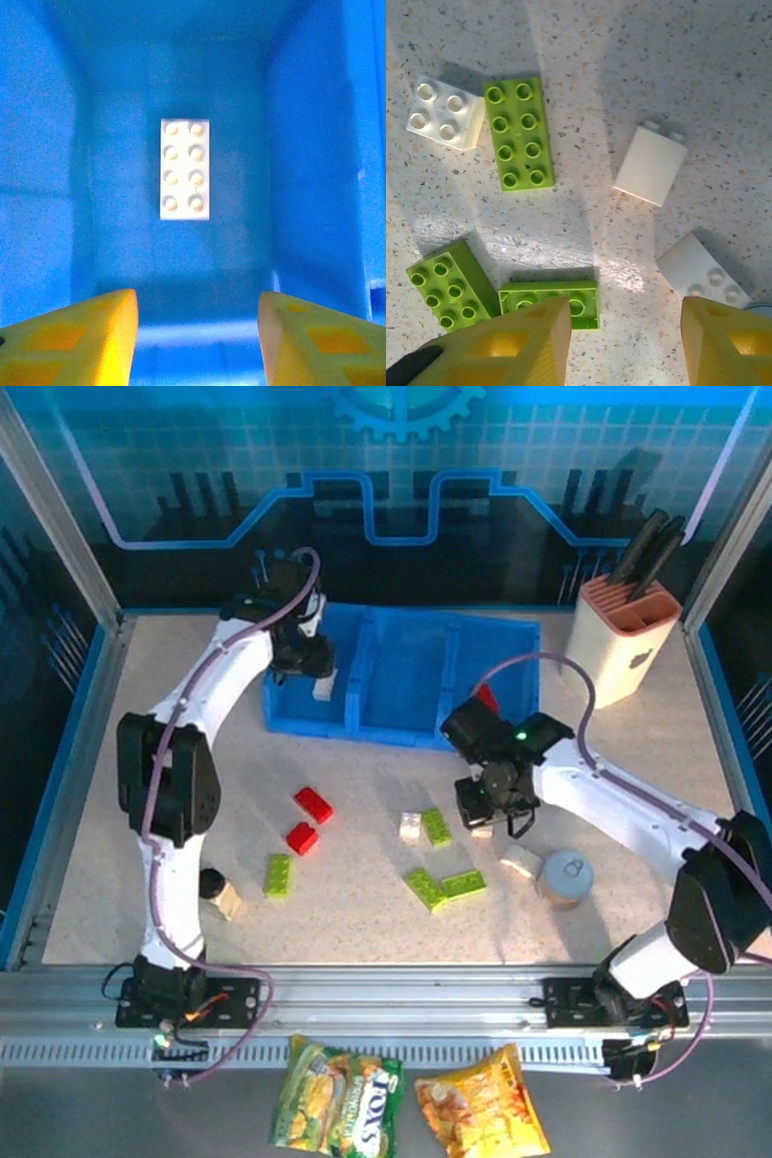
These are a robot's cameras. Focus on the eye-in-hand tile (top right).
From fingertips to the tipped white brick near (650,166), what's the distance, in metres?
0.103
